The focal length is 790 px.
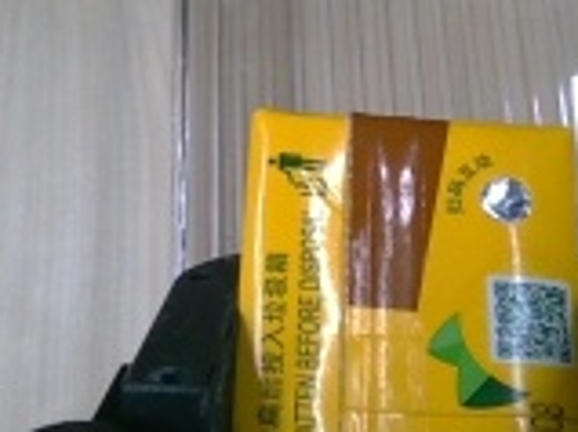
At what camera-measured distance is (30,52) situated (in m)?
0.28

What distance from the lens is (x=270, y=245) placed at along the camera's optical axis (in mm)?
79

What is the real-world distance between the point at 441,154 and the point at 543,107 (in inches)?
8.30

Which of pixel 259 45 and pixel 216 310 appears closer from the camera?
pixel 216 310

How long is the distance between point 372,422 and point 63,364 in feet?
0.62

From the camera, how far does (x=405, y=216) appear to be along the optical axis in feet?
0.26

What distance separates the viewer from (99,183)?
26.3 centimetres

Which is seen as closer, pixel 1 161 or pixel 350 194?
pixel 350 194

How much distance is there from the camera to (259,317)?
0.254 ft

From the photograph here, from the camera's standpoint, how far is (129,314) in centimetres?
24.9

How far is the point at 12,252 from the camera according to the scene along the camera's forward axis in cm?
25.5

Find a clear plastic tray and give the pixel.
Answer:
[496,56]

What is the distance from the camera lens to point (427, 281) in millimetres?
76

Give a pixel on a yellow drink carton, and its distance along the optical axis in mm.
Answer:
(408, 382), 73 mm

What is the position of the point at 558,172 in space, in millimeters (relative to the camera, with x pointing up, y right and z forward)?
(4, 28, 80)

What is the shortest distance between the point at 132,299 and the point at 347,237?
0.18 m

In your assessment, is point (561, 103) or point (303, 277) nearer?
point (303, 277)

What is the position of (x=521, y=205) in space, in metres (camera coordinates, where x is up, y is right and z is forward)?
(0.001, 0.024, 0.079)
